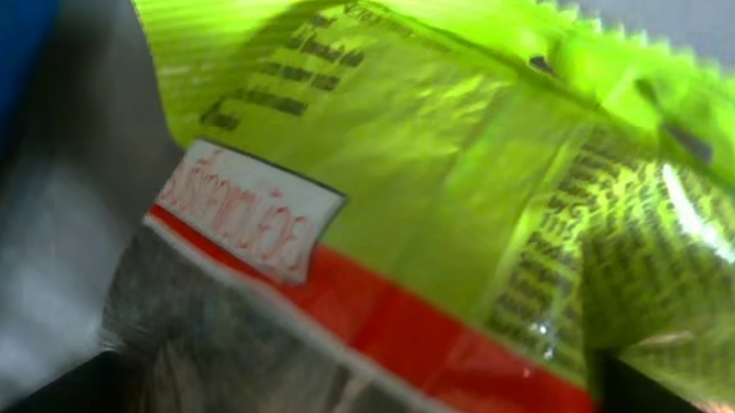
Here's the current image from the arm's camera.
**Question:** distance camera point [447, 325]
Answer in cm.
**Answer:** 6.7 centimetres

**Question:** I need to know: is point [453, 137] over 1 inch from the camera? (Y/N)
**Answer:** Y

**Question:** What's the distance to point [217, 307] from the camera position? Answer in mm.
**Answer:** 76 millimetres

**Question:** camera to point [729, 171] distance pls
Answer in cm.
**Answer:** 10.4 centimetres

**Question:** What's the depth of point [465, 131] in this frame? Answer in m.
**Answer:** 0.086 metres

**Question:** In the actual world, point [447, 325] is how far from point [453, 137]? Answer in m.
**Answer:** 0.033 metres

